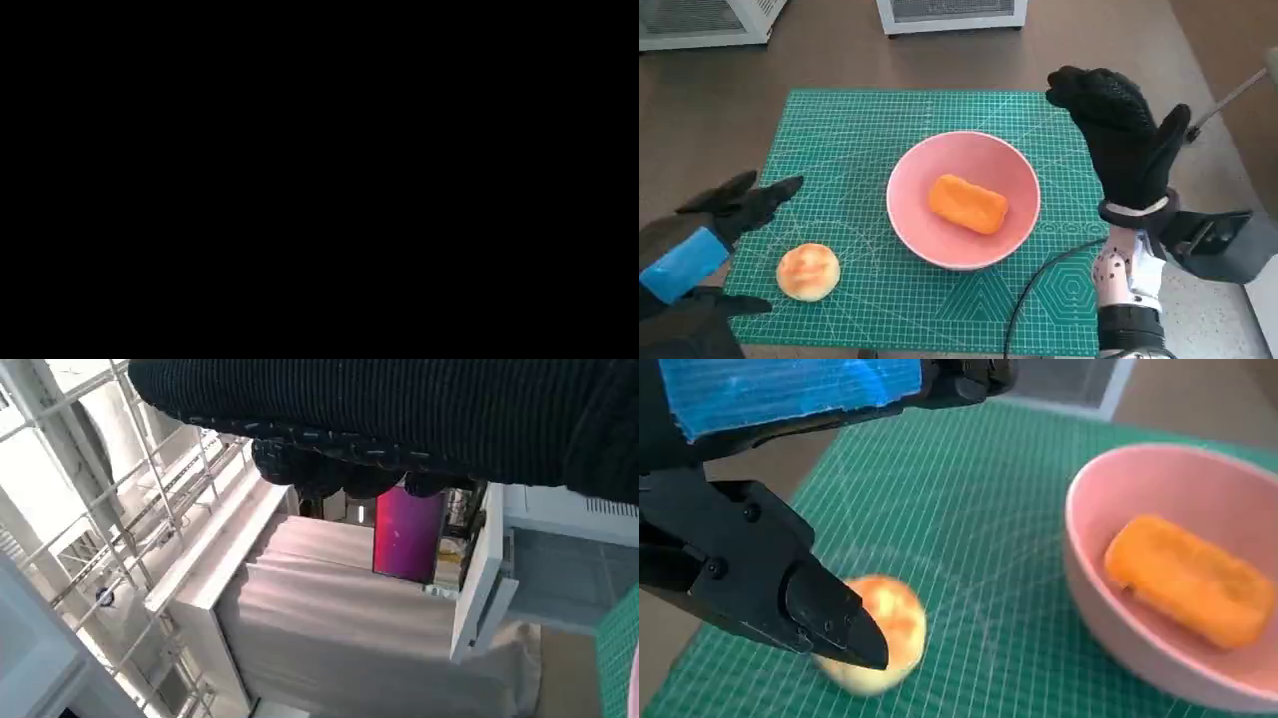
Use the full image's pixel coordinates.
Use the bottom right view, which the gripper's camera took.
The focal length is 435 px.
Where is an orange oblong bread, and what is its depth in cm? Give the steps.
Pixel: (1188, 580)
Edge pixels: (1168, 617), (1212, 544)
Apparent size = sqrt((1212 - 1168)^2 + (617 - 544)^2) = 85 px
Actual size ≈ 5.7 cm
Depth = focal length * actual size / apparent size = 435 * 5.7 / 85 = 29.2 cm
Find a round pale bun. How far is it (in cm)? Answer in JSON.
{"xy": [904, 628], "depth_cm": 27.7}
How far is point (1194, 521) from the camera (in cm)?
34.4
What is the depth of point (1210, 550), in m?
0.29
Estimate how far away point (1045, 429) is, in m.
0.51
